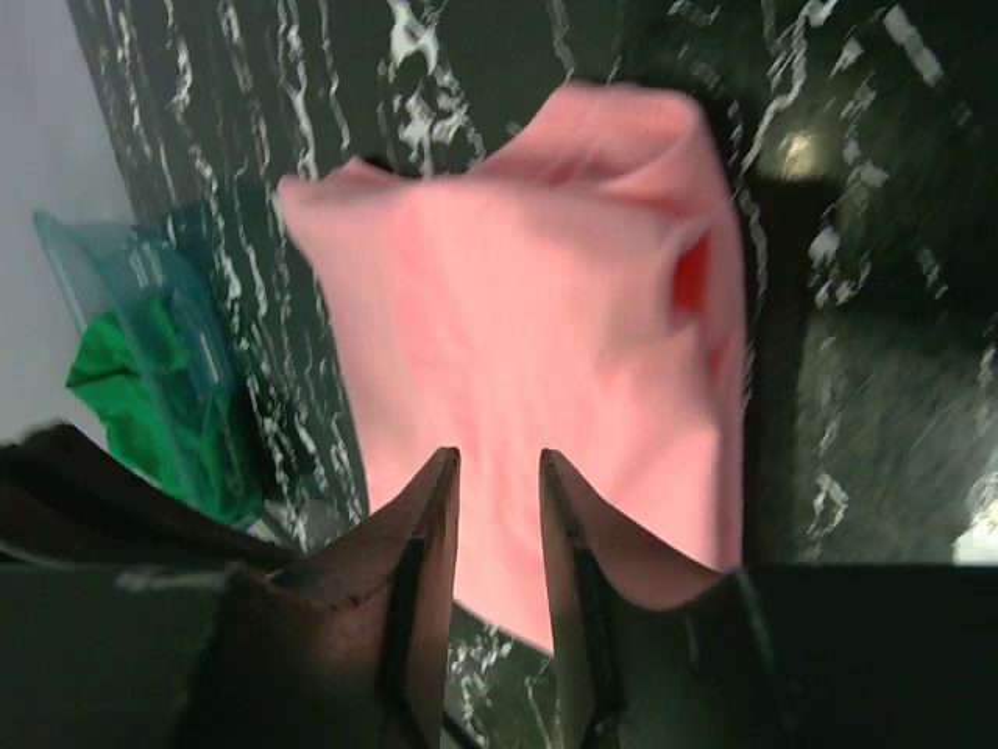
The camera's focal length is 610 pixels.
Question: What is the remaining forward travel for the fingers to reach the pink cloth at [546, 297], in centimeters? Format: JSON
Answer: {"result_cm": 5.5}

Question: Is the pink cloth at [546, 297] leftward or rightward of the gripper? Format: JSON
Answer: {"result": "right"}

